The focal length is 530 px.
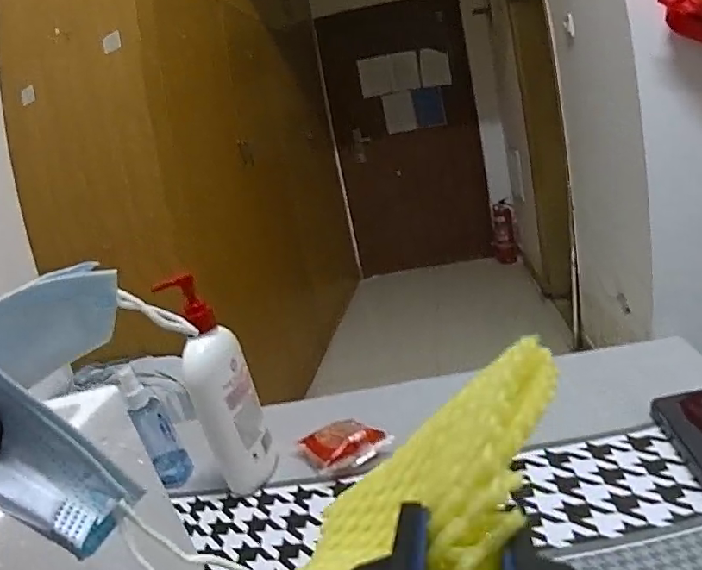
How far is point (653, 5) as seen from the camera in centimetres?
102.2

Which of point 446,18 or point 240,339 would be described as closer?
point 240,339

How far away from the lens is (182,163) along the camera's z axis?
158.1 cm

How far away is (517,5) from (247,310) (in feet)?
6.591

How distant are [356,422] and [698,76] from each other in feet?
3.966

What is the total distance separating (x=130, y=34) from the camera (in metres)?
1.346

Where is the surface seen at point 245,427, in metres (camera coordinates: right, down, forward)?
(-0.095, 0.120, 0.446)

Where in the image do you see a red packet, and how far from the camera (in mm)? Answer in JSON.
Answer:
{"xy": [345, 443], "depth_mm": 443}

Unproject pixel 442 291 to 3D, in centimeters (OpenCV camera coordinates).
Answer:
(59.1, 3.7, 339.3)

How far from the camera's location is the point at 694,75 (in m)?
1.047

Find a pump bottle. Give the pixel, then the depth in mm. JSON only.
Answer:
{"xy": [224, 400], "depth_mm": 429}

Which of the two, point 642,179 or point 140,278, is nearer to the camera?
point 642,179

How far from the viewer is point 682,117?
3.558 ft

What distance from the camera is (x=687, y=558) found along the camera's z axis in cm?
24.6

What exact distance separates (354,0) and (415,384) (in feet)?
12.212

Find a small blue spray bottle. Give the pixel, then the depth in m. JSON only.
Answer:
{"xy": [155, 426], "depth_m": 0.491}

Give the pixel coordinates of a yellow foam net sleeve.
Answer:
[453,469]

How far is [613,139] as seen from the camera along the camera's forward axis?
4.429 feet

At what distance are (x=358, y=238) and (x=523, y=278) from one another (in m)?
1.334

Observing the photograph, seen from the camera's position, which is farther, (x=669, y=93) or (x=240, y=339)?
(x=240, y=339)

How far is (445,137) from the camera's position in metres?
3.735
